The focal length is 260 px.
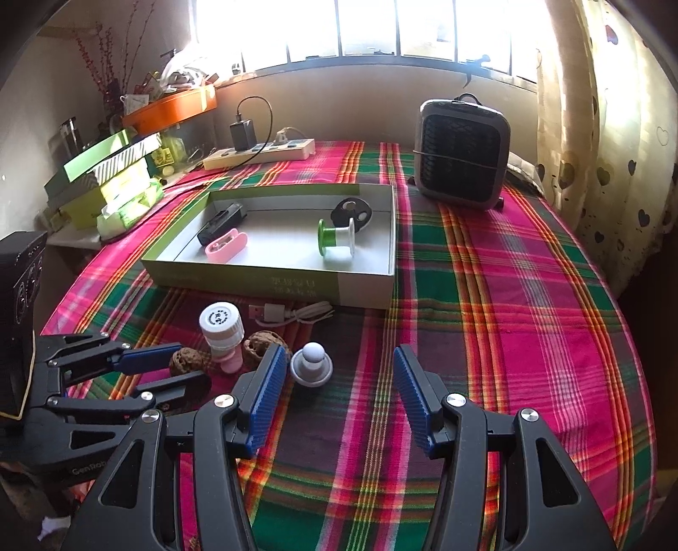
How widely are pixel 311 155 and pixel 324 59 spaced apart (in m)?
0.287

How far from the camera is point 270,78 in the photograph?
507 mm

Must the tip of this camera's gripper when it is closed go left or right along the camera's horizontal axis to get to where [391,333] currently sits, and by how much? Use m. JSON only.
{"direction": "right", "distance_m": 0.037}

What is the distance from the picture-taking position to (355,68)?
45.7 cm

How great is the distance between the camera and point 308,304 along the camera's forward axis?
201mm

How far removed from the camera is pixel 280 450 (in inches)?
4.94

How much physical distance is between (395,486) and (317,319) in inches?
4.93

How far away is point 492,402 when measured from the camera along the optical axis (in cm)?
13.2

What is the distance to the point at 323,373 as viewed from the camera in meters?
0.148

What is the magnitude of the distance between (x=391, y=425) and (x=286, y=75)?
28.70 inches

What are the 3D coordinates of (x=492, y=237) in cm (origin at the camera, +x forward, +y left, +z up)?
(25.1, -17.3, 5.3)

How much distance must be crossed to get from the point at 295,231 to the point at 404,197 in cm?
15.1

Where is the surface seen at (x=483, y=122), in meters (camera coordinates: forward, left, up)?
(0.210, -0.159, 0.176)

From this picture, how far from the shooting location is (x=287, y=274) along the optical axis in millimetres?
182

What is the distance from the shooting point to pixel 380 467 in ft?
0.379

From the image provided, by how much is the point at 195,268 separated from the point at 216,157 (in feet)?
1.387

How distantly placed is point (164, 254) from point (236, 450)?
0.250 meters

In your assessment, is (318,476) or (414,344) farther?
(414,344)

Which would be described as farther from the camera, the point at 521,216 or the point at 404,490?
the point at 521,216

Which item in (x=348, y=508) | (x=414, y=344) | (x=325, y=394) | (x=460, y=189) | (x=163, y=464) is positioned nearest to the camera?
(x=163, y=464)

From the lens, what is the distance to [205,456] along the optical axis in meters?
0.050

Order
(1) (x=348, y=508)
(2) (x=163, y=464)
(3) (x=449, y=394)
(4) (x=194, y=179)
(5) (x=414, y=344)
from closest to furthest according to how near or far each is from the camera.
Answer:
1. (2) (x=163, y=464)
2. (3) (x=449, y=394)
3. (1) (x=348, y=508)
4. (5) (x=414, y=344)
5. (4) (x=194, y=179)

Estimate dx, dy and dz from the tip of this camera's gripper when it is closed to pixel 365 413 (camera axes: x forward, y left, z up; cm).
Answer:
(1.1, -1.6, -4.0)

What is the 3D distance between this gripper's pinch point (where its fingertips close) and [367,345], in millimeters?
48

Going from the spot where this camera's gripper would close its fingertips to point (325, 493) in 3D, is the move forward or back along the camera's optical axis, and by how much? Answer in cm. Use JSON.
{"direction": "back", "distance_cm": 2.3}

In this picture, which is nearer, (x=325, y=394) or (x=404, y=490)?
(x=404, y=490)

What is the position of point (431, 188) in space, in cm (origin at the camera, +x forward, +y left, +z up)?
(29.5, -11.7, 11.9)
